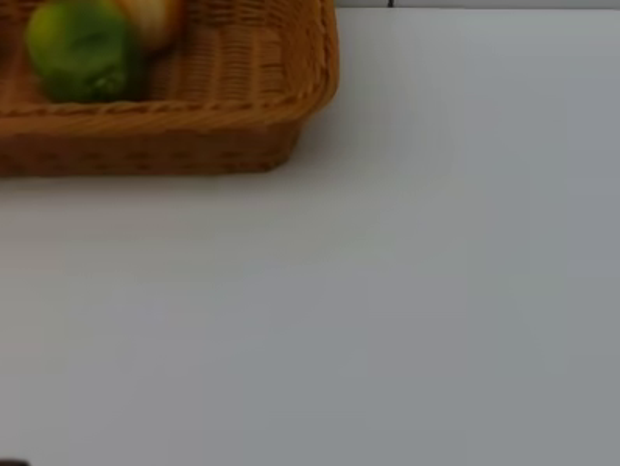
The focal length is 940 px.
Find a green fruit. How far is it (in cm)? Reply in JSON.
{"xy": [84, 50], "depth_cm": 52.4}
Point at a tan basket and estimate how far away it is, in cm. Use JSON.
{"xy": [251, 69], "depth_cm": 61.1}
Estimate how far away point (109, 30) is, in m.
0.532
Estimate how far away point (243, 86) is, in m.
0.598
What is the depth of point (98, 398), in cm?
44.6
